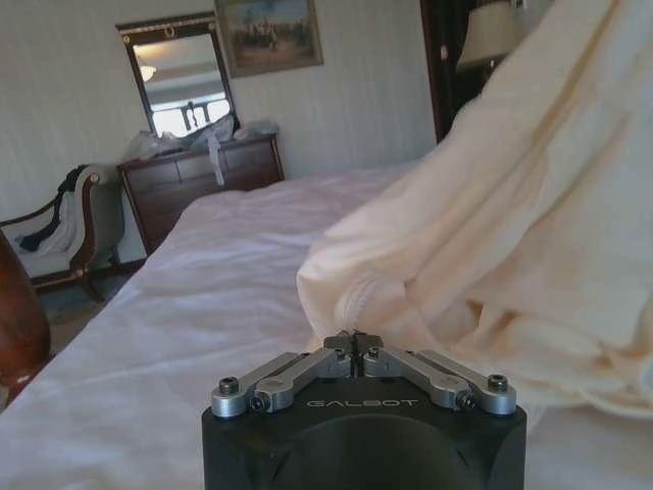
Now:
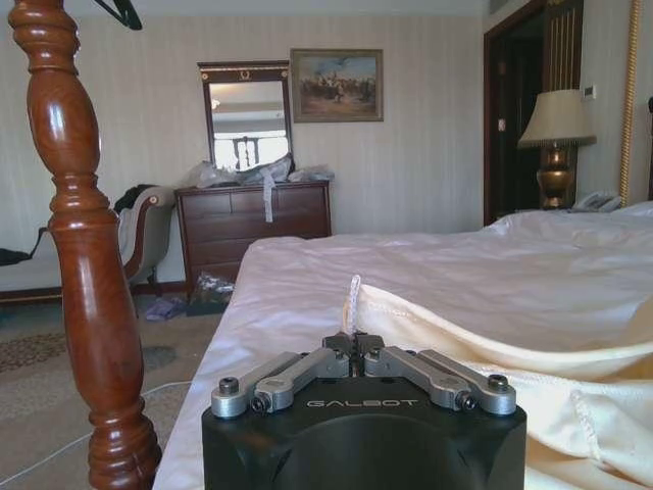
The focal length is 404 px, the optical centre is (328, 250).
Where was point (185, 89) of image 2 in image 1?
[108, 56]
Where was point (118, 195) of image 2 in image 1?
[60, 180]
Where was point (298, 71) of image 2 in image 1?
[226, 22]
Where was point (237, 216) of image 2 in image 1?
[187, 184]
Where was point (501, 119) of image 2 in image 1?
[443, 47]
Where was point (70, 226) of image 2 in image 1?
out of view
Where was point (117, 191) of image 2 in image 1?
[59, 176]
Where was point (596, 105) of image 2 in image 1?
[527, 17]
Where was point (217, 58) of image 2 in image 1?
[137, 18]
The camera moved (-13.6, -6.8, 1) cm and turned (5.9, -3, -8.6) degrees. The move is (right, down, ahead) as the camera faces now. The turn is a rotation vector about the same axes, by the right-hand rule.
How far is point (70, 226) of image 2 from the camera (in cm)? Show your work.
Match in image 1: out of view, so can't triangulate
Estimated depth: about 54.5 cm
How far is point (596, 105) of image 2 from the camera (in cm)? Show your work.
Match in image 1: (527, 17)
Lens distortion: small
With the camera's turn undone = (527, 17) rotated by (-5.9, 3, 8.6) degrees = (573, 96)
Disparity in x = 573 - 596 = -23 px
Pixels from centre = 573 - 328 = 245 px
Depth = (focal length * move right - pixels from centre * move ahead) / disparity = (404 * (-13.6) - 245 * 1) / (-23) = (-5494.4 - 245) / (-23) = -5739.4 / (-23) = 249.5 cm
